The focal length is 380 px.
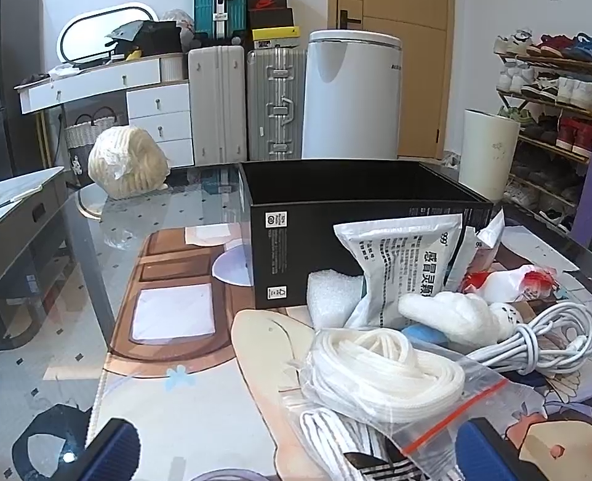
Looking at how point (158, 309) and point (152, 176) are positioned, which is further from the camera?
point (152, 176)

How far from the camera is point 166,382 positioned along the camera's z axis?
0.618ft

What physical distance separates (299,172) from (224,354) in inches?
7.20

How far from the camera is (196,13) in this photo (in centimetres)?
170.4

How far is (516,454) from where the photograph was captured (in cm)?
7.4

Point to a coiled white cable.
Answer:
(540, 339)

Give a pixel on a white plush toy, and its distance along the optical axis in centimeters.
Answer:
(448, 314), 17.8 centimeters

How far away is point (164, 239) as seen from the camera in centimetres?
35.6

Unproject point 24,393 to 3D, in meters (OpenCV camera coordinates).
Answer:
(-0.168, 0.084, 0.173)

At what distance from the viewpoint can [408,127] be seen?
266.1 centimetres

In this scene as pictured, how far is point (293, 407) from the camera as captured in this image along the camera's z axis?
176 mm

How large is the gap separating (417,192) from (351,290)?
0.174 metres

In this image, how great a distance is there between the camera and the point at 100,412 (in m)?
0.165

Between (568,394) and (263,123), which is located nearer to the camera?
(568,394)

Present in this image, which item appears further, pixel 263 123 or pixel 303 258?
pixel 263 123

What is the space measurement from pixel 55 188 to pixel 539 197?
2070mm

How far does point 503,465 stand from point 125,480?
0.339 ft

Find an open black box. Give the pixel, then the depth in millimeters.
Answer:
(301, 246), 237 millimeters

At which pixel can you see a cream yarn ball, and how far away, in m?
(129, 161), 0.462 m

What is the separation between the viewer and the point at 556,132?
4.653 feet

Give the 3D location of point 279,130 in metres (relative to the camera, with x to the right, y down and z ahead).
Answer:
(-0.092, -0.610, 2.027)
